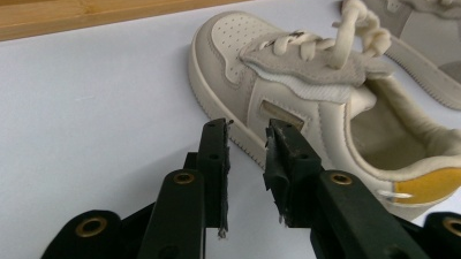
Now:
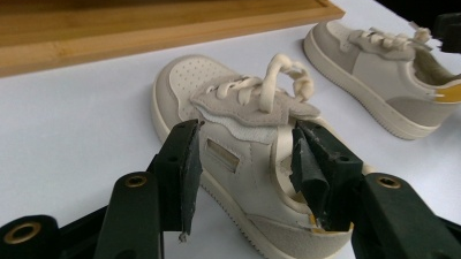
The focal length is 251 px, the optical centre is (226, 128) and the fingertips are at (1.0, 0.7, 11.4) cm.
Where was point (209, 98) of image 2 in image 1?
[264, 54]
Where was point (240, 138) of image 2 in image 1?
[306, 98]
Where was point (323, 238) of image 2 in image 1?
[403, 209]
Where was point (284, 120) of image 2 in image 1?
[360, 76]
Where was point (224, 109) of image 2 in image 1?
[284, 66]
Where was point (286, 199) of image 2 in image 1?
[364, 165]
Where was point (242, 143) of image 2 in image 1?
[308, 102]
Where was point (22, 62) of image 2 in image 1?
[49, 20]
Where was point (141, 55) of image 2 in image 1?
[171, 15]
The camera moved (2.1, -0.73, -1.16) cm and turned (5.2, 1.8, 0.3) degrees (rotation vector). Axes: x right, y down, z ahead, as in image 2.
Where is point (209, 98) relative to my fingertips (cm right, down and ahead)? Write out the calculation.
In image 1: (264, 54)
Lens distortion: small
With the camera's turn undone = (264, 54) rotated by (-5.2, -1.8, -0.3) degrees = (255, 78)
Parallax in x = 255 − 209 = 46 px
Pixels from centre = 255 − 226 = 29 px
Depth = (focal length × move right − pixels from centre × move ahead) / parallax = (251 × 2.1 − 29 × (-1.16)) / 46 = (527.1 − (-33.64)) / 46 = 560.74 / 46 = 12.2 cm
Right of the camera = (x − centre x) × depth / focal length = (209 − 226) × 12.2 / 251 = -0.8 cm
Down from the camera = (y − centre y) × depth / focal length = (98 − 128) × 12.2 / 251 = -1.5 cm
From the fingertips = (right, down, depth) − fingertips = (-0.8, -1.5, 12.2) − (1.0, 0.7, 11.4) = (-1.8, -2.2, 0.8) cm
Would the fingertips close on that exact spot? no
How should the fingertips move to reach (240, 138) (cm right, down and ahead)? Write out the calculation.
In image 1: (306, 98)
Lens distortion: small
With the camera's turn undone = (306, 98) rotated by (-5.2, -1.8, -0.3) degrees = (297, 121)
Parallax in x = 297 − 240 = 57 px
Pixels from centre = 297 − 226 = 71 px
Depth = (focal length × move right − pixels from centre × move ahead) / parallax = (251 × 2.1 − 71 × (-1.16)) / 57 = (527.1 − (-82.36)) / 57 = 609.46 / 57 = 10.7 cm
Right of the camera = (x − centre x) × depth / focal length = (240 − 226) × 10.7 / 251 = 0.6 cm
Down from the camera = (y − centre y) × depth / focal length = (138 − 128) × 10.7 / 251 = 0.4 cm
From the fingertips = (right, down, depth) − fingertips = (0.6, 0.4, 10.7) − (1.0, 0.7, 11.4) = (-0.4, -0.3, -0.7) cm
Would the fingertips close on that exact spot? yes
